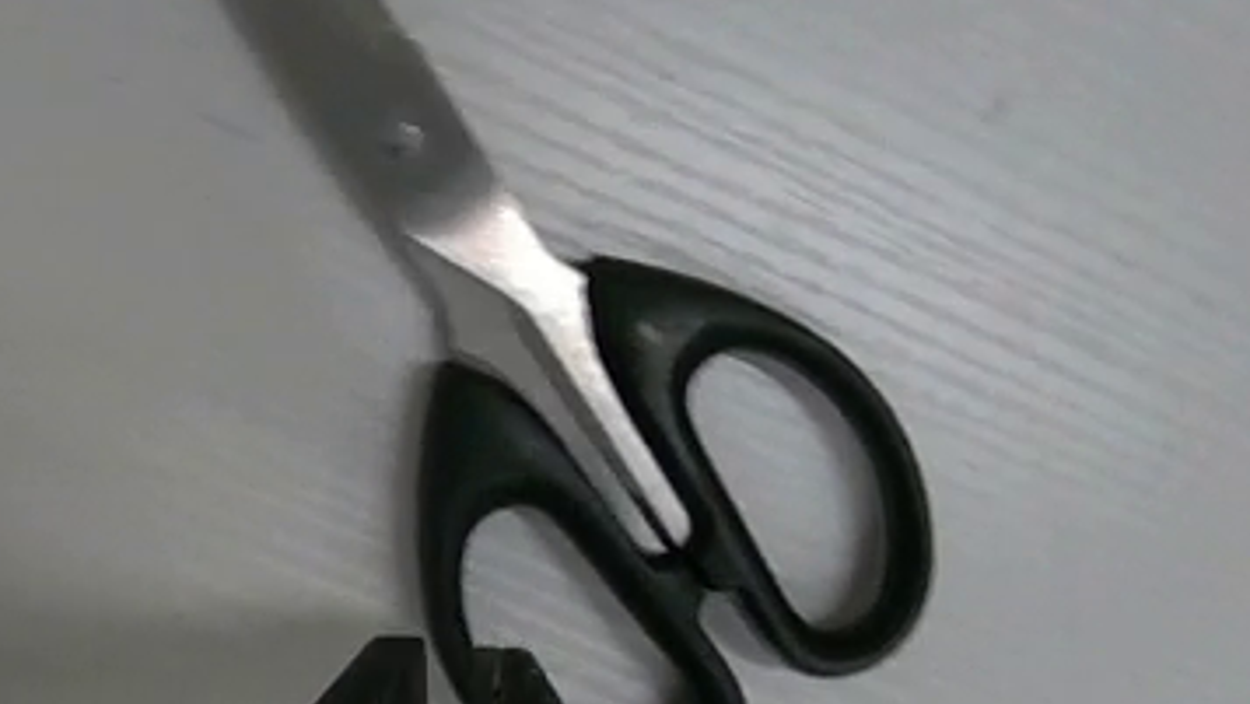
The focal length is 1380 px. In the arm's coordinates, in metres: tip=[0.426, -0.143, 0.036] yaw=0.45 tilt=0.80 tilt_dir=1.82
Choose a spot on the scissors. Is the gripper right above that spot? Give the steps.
Scissors: at (554, 397)
Spot straight below the gripper: (427, 644)
Offset right in the picture: about 0.016 m
Offset up in the picture: about 0.030 m
Picture right, in the arm's axes = (cos(yaw), sin(yaw)) = (cos(0.45), sin(0.45)) = (0.900, 0.435)
Picture up, in the arm's axes = (-sin(yaw), cos(yaw)) = (-0.435, 0.900)
Move = offset right * picture right + offset up * picture up = 0.016 * (0.900, 0.435) + 0.030 * (-0.435, 0.900) = (0.001, 0.034) m
Target = tip + move = (0.426, -0.143) + (0.001, 0.034) = (0.427, -0.109) m
Distance to move = sqrt(0.001^2 + 0.034^2) = 0.034 m
Lined up (within 0.02 m)? 0.034 >= 0.02, so no
